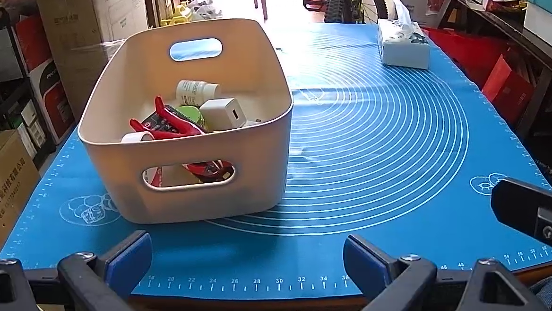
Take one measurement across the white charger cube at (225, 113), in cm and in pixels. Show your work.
Physical span ≈ 4.8 cm
Edges: (203, 116), (243, 111)
Span in pixels = √((243 − 203)² + (116 − 111)²) = 40 px
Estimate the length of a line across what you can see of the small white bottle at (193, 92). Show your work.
Physical span ≈ 6.3 cm
Edges: (175, 91), (217, 95)
Span in pixels = √((217 − 175)² + (95 − 91)²) = 42 px
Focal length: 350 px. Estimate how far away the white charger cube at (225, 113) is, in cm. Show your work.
Distance from the camera = focal length × physical span / span in pixels = 350 × 4.8 / 40 = 42.0 cm
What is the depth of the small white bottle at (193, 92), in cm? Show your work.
Distance from the camera = focal length × physical span / span in pixels = 350 × 6.3 / 42 = 52.5 cm
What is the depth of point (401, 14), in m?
0.556
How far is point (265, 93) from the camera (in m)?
0.495
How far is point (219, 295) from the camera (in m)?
0.281
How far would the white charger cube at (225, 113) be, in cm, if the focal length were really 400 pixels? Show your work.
Distance from the camera = focal length × physical span / span in pixels = 400 × 4.8 / 40 = 48.0 cm
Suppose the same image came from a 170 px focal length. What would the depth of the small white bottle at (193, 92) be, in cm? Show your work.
Distance from the camera = focal length × physical span / span in pixels = 170 × 6.3 / 42 = 25.5 cm
